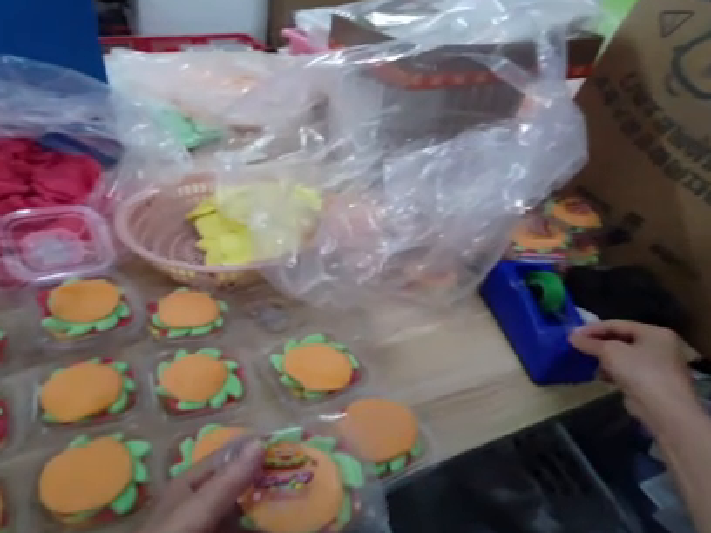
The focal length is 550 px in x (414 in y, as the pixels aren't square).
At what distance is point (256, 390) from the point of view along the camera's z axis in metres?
0.55

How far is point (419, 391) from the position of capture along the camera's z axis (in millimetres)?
598

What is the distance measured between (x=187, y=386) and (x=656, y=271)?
69.8 centimetres

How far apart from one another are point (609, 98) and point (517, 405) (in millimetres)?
719

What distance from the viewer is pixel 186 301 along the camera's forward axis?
624mm

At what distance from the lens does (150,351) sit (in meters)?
0.56

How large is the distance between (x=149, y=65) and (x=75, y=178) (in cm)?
53.8

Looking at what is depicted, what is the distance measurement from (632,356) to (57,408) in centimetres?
51.8

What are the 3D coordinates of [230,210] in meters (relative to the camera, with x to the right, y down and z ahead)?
(-0.171, -0.102, 0.725)

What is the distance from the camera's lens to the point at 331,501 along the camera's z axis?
0.33 metres

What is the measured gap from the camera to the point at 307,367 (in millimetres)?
566

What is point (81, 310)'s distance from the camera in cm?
57.5

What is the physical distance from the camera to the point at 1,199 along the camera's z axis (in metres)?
0.78

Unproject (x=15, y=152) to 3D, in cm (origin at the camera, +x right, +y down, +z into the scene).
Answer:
(-58.1, -25.5, 86.8)

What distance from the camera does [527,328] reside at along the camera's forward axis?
26.54 inches

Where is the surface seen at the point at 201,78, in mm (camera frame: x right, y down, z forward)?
(-360, -580, 1178)
